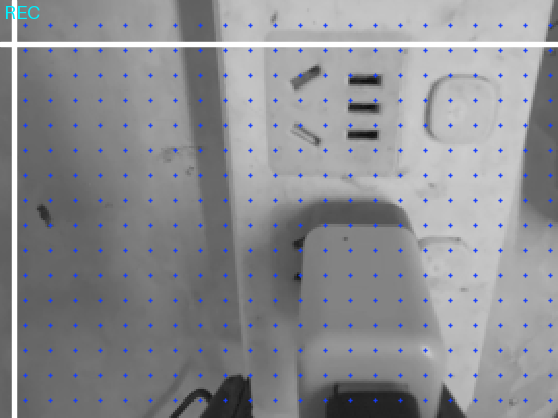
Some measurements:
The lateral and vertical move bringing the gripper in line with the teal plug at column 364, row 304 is 1 centimeter right and 4 centimeters up.
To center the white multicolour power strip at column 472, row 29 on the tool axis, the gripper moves 3 centimeters right and 8 centimeters up.
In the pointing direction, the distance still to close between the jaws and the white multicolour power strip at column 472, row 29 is 3 centimeters.
